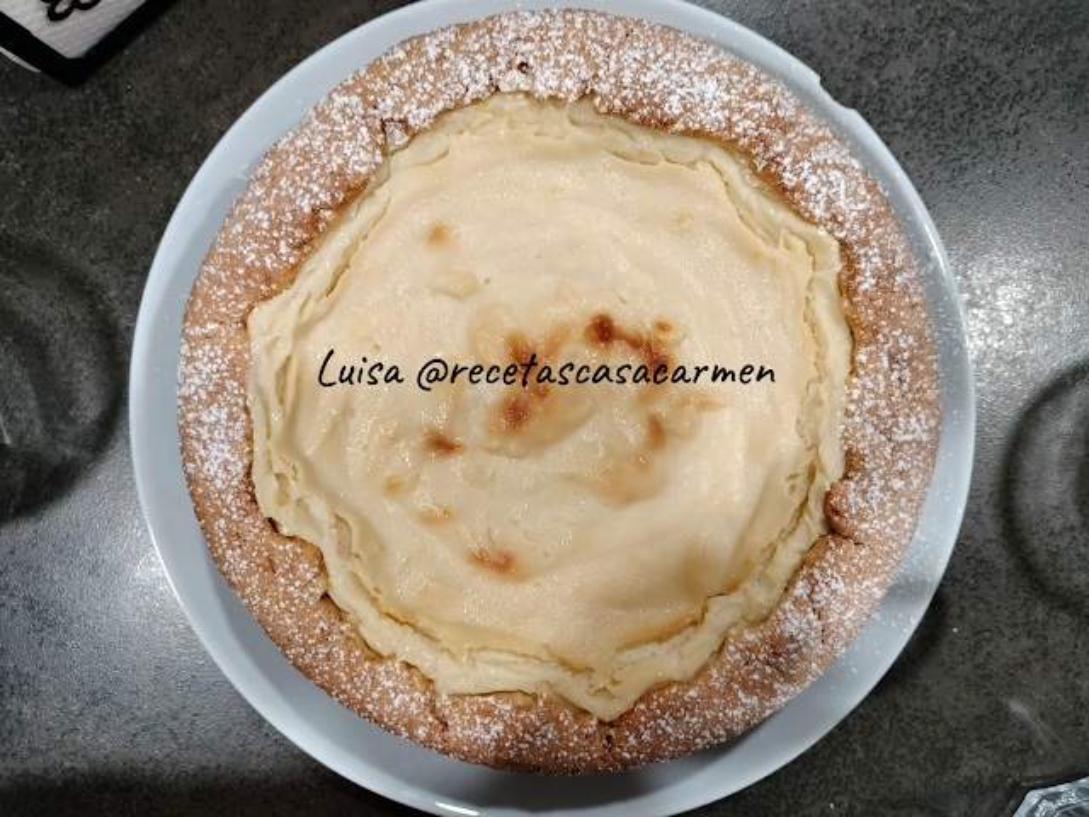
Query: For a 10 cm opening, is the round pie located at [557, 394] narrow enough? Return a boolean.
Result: False
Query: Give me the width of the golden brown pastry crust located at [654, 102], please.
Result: 25.5 cm.
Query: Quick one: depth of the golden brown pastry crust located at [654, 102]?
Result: 35.4 cm.
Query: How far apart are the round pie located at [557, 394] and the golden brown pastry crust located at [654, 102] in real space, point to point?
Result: 10.4 cm.
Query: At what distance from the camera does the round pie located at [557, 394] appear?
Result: 36.4 cm.
